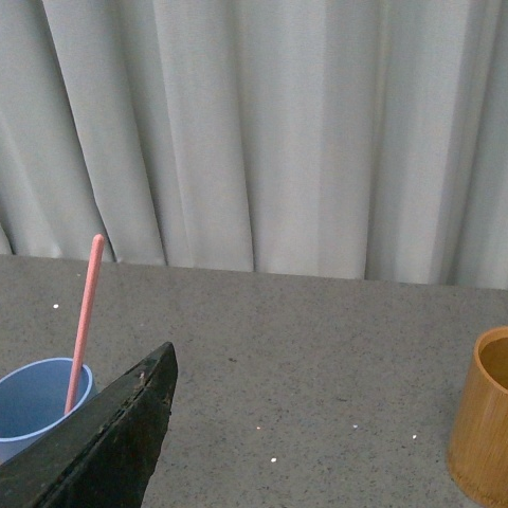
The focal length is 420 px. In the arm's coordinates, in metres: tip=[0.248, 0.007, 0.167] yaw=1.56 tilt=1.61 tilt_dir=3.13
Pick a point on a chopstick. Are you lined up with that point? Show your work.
Chopstick: at (83, 319)
Spot straight below the gripper: below the image
Error right in the image ≈ -0.190 m
Error up in the image ≈ 0.193 m
Image right, in the arm's axes = (cos(yaw), sin(yaw)) = (cos(1.56), sin(1.56)) = (0.011, 1.000)
Image up, in the arm's axes = (-sin(yaw), cos(yaw)) = (-1.000, 0.011)
Move = error right × image right + error up × image up = -0.190 × (0.011, 1.000) + 0.193 × (-1.000, 0.011) = (-0.195, -0.188) m
Goal = tip + move = (0.248, 0.007) + (-0.195, -0.188) = (0.053, -0.181) m
Distance to move = √((-0.195)² + (-0.188)²) = 0.271 m
Lined up (within 0.02 m)? 0.271 ≥ 0.02, so no
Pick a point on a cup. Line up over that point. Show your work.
Cup: at (26, 404)
Spot straight below the gripper: below the image
Error right in the image ≈ -0.247 m
Error up in the image ≈ 0.171 m
Image right, in the arm's axes = (cos(yaw), sin(yaw)) = (cos(1.56), sin(1.56)) = (0.011, 1.000)
Image up, in the arm's axes = (-sin(yaw), cos(yaw)) = (-1.000, 0.011)
Move = error right × image right + error up × image up = -0.247 × (0.011, 1.000) + 0.171 × (-1.000, 0.011) = (-0.174, -0.245) m
Goal = tip + move = (0.248, 0.007) + (-0.174, -0.245) = (0.074, -0.238) m
Distance to move = √((-0.174)² + (-0.245)²) = 0.301 m
Lined up to begin with (within 0.02 m)? 0.301 ≥ 0.02, so no
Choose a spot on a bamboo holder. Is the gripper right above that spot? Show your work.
Bamboo holder: at (507, 418)
Spot straight below the gripper: below the image
Error right in the image ≈ 0.126 m
Error up in the image ≈ 0.127 m
Image right, in the arm's axes = (cos(yaw), sin(yaw)) = (cos(1.56), sin(1.56)) = (0.011, 1.000)
Image up, in the arm's axes = (-sin(yaw), cos(yaw)) = (-1.000, 0.011)
Move = error right × image right + error up × image up = 0.126 × (0.011, 1.000) + 0.127 × (-1.000, 0.011) = (-0.126, 0.127) m
Goal = tip + move = (0.248, 0.007) + (-0.126, 0.127) = (0.122, 0.134) m
Distance to move = √((-0.126)² + 0.127²) = 0.179 m
Lined up (within 0.02 m)? 0.179 ≥ 0.02, so no
